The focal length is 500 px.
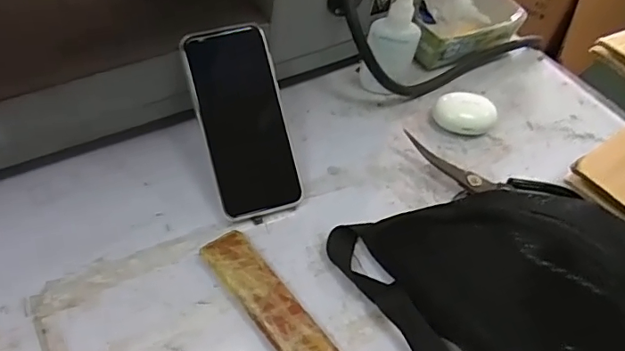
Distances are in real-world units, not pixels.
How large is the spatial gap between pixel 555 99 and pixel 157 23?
42.6 centimetres

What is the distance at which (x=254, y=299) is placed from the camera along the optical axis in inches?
14.56

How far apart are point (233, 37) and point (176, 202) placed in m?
0.152

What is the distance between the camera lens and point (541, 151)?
0.531m

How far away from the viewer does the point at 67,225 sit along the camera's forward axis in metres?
0.406

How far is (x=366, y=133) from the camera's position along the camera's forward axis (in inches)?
20.51

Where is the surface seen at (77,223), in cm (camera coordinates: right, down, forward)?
(-20.7, 4.1, 41.0)

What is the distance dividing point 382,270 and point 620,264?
0.508ft

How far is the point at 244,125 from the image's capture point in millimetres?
439

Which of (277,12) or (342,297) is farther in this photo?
(277,12)

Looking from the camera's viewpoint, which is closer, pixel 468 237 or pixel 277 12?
pixel 468 237

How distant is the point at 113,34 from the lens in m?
0.468

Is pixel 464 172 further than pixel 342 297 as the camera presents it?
Yes

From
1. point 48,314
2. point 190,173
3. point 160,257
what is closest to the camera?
point 48,314

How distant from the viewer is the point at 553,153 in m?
0.531

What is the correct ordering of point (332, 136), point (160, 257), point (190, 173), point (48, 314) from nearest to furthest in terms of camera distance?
point (48, 314)
point (160, 257)
point (190, 173)
point (332, 136)

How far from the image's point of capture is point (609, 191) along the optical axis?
45.6 centimetres

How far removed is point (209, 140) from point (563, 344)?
0.298m

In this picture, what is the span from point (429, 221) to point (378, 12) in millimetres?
244

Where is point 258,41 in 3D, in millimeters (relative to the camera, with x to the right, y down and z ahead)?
(-50, -116, 445)

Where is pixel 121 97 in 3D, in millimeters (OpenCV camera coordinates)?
(-172, -70, 434)

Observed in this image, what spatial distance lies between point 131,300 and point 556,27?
1851 millimetres

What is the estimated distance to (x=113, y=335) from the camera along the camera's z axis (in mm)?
352
